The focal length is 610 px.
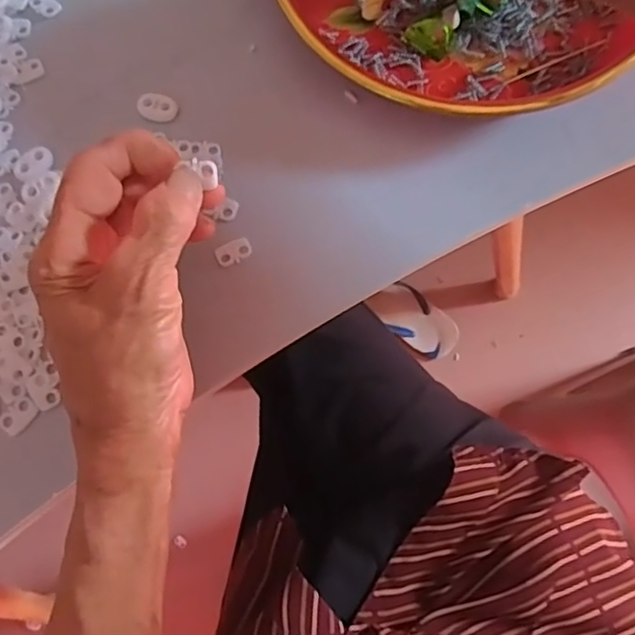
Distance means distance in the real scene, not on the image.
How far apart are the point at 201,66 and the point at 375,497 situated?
0.943 ft

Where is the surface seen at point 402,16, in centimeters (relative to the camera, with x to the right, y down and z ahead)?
(4.7, -16.7, 33.4)

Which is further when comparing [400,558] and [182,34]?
[400,558]

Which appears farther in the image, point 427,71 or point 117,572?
point 427,71

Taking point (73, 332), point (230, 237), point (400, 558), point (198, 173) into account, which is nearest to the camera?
point (73, 332)

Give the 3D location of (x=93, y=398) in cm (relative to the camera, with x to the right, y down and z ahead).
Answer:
(-8.2, 3.0, 21.8)

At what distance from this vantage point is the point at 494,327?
3.392 ft

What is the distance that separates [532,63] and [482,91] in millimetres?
34

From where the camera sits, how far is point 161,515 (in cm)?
24.4

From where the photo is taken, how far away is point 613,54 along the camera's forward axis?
1.072ft

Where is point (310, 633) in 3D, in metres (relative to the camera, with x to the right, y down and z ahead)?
(-0.004, 0.189, 0.365)

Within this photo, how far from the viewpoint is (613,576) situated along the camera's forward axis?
40.0 centimetres

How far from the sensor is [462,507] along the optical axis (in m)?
0.386

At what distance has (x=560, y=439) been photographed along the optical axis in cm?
80.8

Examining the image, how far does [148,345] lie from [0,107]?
197 millimetres

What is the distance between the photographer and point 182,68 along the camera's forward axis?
0.334 m

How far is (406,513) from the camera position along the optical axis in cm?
39.8

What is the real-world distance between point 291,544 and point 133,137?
0.984 ft

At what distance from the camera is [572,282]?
1.038 meters

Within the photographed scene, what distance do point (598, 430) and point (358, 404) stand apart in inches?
17.93

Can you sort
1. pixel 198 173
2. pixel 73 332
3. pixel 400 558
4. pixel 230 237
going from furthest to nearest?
1. pixel 400 558
2. pixel 230 237
3. pixel 198 173
4. pixel 73 332

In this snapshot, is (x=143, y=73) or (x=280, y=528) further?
(x=280, y=528)

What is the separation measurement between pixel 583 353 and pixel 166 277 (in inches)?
38.65
